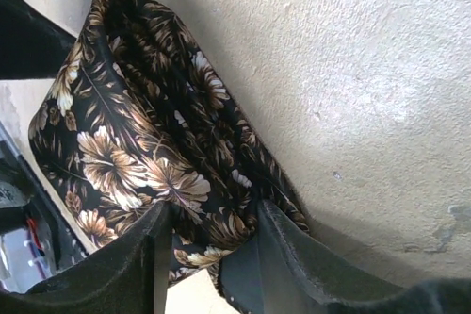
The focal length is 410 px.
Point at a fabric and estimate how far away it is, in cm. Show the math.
Pixel: (142, 137)
Edge pixels: (76, 42), (220, 259)
Apparent size = √((220 − 76)² + (259 − 42)²) = 260 px
True size ≈ 9.2 cm
Distance = focal length × true size / apparent size = 410 × 9.2 / 260 = 14.5 cm
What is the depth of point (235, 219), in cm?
13.1
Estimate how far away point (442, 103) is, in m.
0.093
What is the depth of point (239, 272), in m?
0.170
